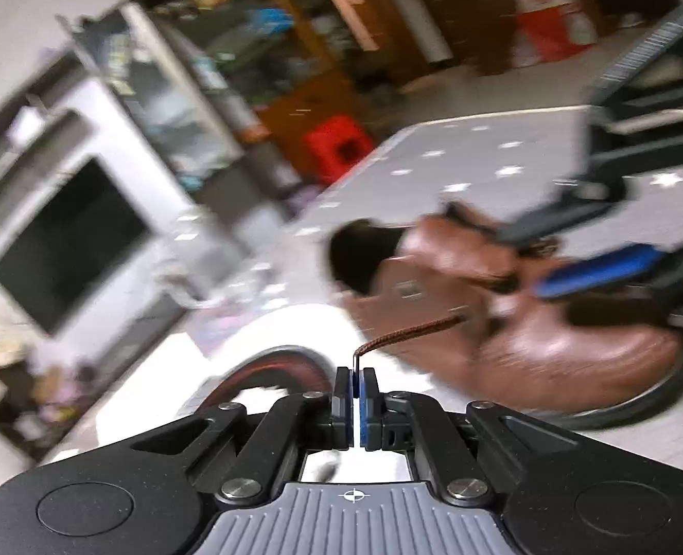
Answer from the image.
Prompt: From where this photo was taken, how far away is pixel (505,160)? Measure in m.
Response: 0.402

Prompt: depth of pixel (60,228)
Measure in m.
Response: 1.753

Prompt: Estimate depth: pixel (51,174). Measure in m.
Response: 1.678

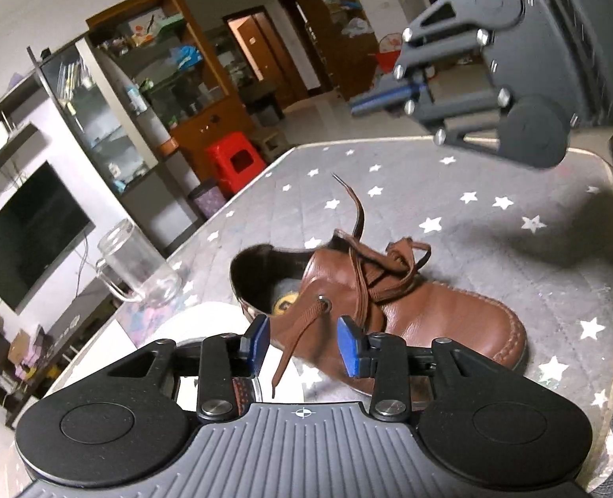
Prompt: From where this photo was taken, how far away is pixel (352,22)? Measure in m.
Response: 2.977

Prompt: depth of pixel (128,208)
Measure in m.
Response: 1.632

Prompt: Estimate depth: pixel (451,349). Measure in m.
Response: 0.081

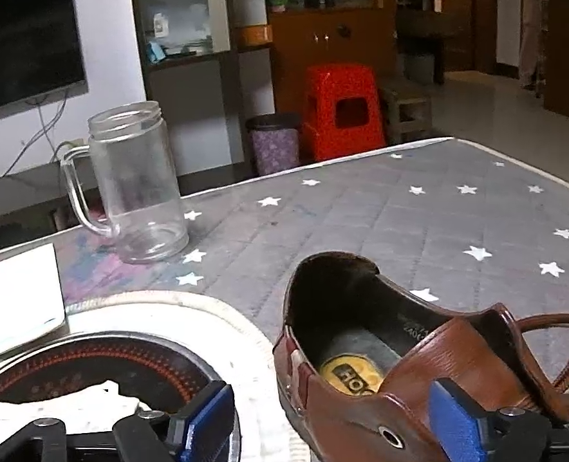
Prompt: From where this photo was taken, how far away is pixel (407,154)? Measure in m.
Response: 0.619

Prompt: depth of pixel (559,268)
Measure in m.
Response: 0.354

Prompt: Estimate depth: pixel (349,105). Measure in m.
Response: 2.185

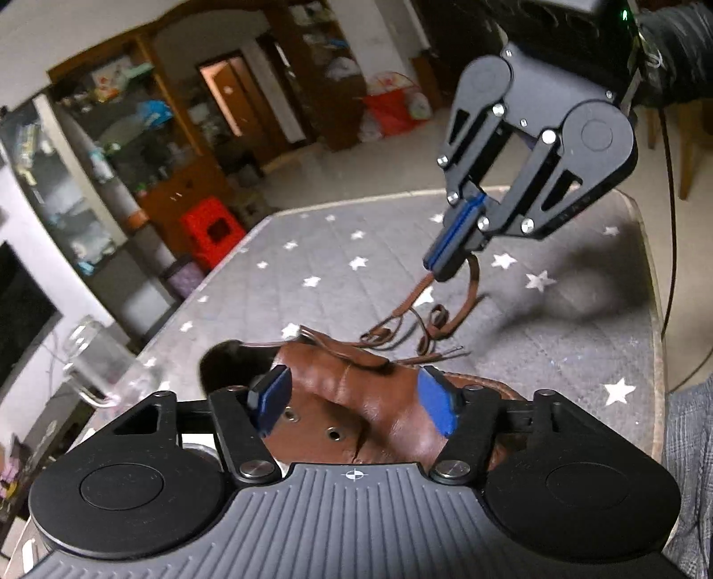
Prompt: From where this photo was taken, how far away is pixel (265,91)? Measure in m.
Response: 3.791

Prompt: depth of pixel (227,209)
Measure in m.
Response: 2.166

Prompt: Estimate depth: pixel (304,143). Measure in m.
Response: 4.311

